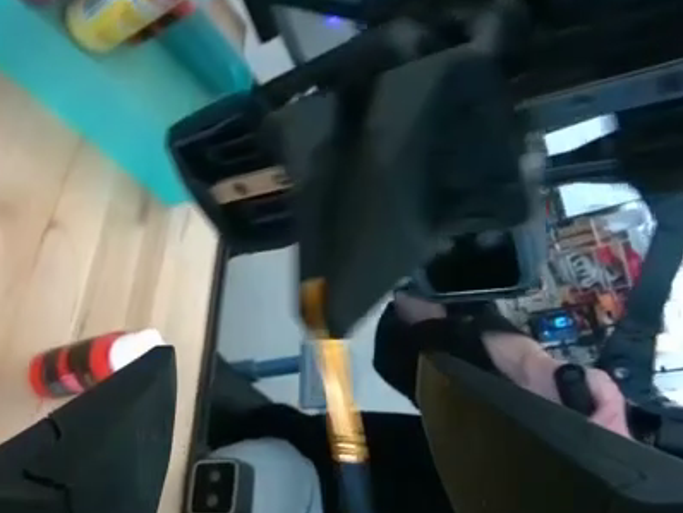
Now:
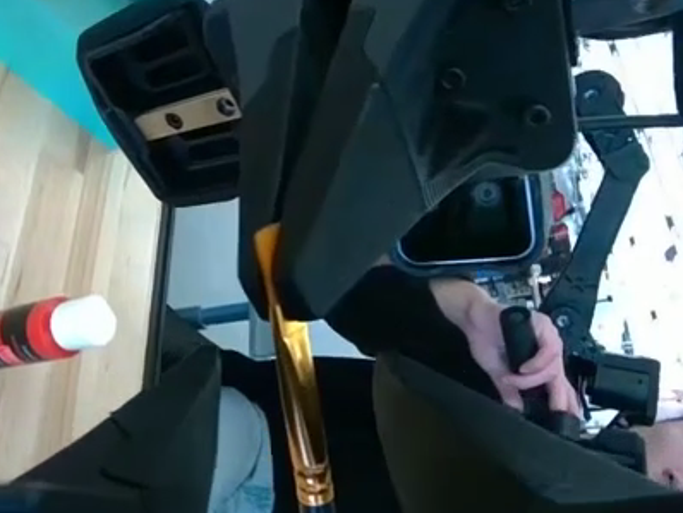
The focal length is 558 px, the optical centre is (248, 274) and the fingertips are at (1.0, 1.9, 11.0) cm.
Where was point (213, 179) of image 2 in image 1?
[271, 232]
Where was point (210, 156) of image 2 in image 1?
[269, 213]
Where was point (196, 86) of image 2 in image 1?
[256, 162]
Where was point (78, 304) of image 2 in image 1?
[135, 337]
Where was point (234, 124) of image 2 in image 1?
[286, 191]
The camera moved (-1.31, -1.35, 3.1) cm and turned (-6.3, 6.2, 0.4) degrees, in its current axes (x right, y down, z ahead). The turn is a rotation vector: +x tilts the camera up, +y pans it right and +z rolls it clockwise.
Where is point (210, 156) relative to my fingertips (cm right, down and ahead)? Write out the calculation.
Same point in image 1: (269, 213)
Lens distortion: small
With the camera's turn undone = (269, 213) rotated by (6.3, -6.2, -0.4) degrees = (208, 150)
Parallax in y = 150 - 156 = -6 px, too small to triangulate
Estimated depth ≈ 19.1 cm
Right of the camera = (x - centre x) · depth / focal length = (210 - 248) · 19.1 / 558 = -1.3 cm
Down from the camera = (y - centre y) · depth / focal length = (156 - 274) · 19.1 / 558 = -4.0 cm
Offset = (right, down, depth) - fingertips = (-1.3, -4.0, 19.1) - (1.0, 1.9, 11.0) = (-2.3, -5.9, 8.1) cm
Is that point where the fingertips would close? no
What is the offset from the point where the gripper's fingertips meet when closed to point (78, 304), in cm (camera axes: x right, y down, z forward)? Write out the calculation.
Same point in image 1: (135, 337)
Lens distortion: small
With the camera's turn undone = (135, 337) rotated by (6.3, -6.2, -0.4) degrees = (72, 277)
Parallax in y = 277 - 304 = -27 px
Pixels from centre = 277 - 274 = 3 px
Depth = (focal length · move down - pixels from centre · move ahead) / parallax = (558 · (-1.35) - 3 · 3.1) / (-27) = (-753.3 - 9.3) / (-27) = -762.6 / (-27) = 28.2 cm
Right of the camera = (x - centre x) · depth / focal length = (78 - 248) · 28.2 / 558 = -8.6 cm
Down from the camera = (y - centre y) · depth / focal length = (304 - 274) · 28.2 / 558 = 1.5 cm
Offset = (right, down, depth) - fingertips = (-8.6, 1.5, 28.2) - (1.0, 1.9, 11.0) = (-9.6, -0.4, 17.2) cm
Is that point where the fingertips would close? no
